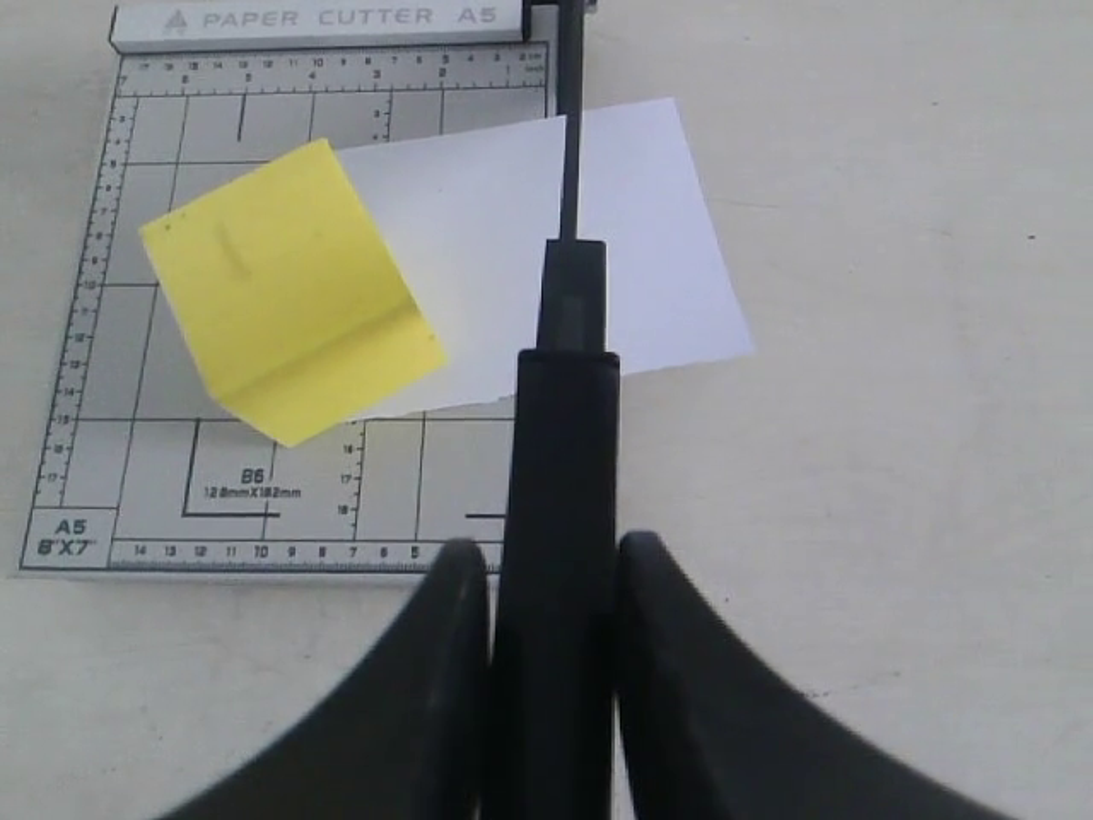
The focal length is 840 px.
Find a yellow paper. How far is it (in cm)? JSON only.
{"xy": [304, 328], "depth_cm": 23.2}
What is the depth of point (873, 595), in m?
0.29
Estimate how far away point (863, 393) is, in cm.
31.4
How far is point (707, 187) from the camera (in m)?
0.35
